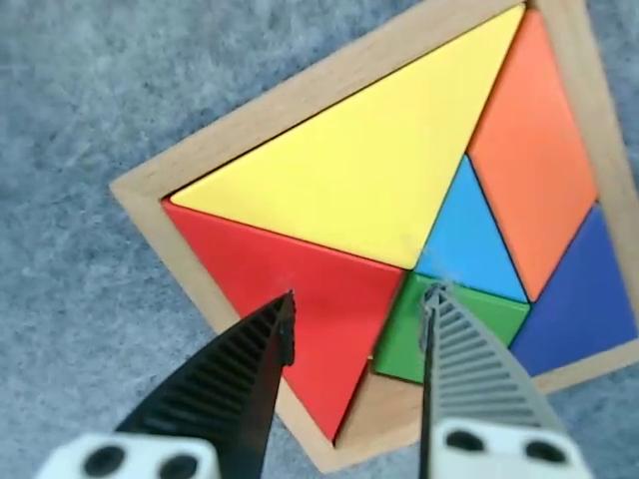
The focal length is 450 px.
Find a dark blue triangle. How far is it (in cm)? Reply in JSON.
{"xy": [583, 299], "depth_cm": 12.8}
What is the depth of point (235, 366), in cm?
9.6
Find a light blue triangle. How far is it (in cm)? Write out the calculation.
Location: (465, 244)
Edge pixels: (417, 262), (496, 229)
Span in the image = √((496 − 417)² + (262 − 229)²) = 86 px
True span ≈ 2.2 cm
Depth = focal length × true span ÷ span in the image = 450 × 2.2 ÷ 86 = 11.5 cm
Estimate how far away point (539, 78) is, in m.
0.105
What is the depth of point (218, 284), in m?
0.128
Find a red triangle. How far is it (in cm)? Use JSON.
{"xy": [299, 283], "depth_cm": 12.7}
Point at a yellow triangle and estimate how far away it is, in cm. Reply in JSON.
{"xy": [370, 170], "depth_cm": 11.4}
